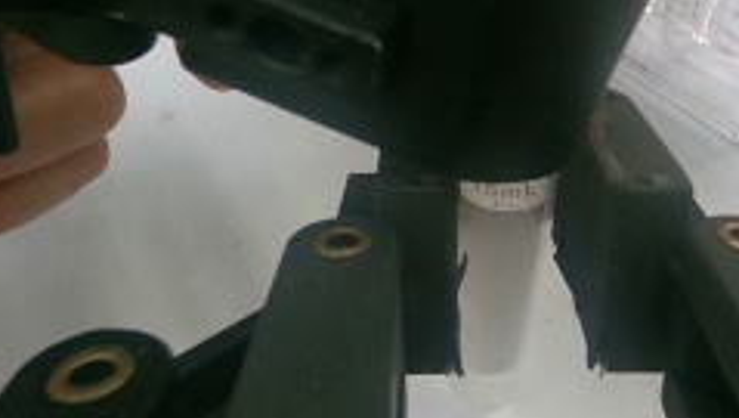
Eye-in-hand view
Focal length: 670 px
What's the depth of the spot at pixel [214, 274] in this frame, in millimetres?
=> 211 mm
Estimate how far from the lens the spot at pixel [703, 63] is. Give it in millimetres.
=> 204 mm
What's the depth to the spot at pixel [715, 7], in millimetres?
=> 190 mm
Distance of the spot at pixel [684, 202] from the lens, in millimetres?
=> 73 mm
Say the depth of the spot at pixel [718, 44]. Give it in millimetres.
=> 196 mm
